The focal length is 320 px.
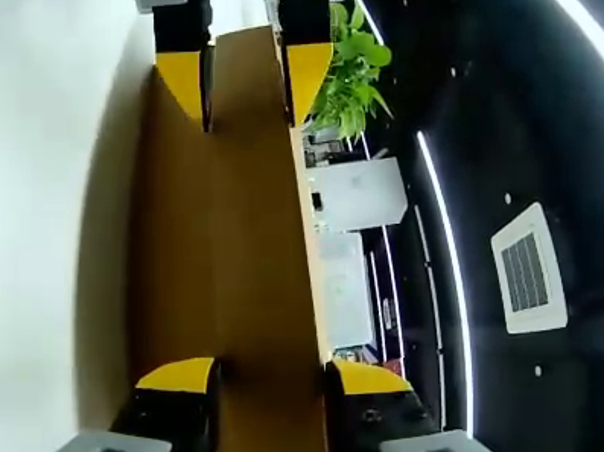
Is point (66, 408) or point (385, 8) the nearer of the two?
point (66, 408)

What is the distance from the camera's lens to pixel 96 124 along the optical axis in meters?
0.135

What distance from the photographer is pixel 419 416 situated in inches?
2.71

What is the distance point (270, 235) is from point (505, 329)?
3.587 meters

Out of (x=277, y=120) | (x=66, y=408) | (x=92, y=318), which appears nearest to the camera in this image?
(x=66, y=408)

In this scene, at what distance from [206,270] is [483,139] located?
11.657 ft

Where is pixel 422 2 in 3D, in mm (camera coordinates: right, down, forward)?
(1647, -2802, 3155)

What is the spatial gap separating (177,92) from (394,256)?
17.492 feet

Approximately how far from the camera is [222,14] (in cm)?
45.7

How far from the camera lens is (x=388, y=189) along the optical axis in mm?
4906

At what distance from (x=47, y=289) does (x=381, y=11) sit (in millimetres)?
5610

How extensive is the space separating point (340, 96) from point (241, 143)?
0.668 meters

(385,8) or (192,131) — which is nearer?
(192,131)

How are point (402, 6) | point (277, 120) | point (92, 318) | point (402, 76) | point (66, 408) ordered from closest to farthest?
point (66, 408), point (92, 318), point (277, 120), point (402, 6), point (402, 76)

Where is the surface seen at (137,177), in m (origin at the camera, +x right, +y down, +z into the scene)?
(-0.093, -0.028, 0.165)

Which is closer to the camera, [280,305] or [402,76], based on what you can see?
[280,305]

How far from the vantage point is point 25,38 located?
3.08 inches

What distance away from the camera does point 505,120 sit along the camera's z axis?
247.6cm

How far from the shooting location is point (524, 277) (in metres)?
2.319

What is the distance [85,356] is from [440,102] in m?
4.286

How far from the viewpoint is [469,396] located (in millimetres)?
3327

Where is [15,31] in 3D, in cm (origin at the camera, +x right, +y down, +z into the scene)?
(-11.4, -8.1, 7.2)

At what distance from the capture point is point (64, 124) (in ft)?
0.361
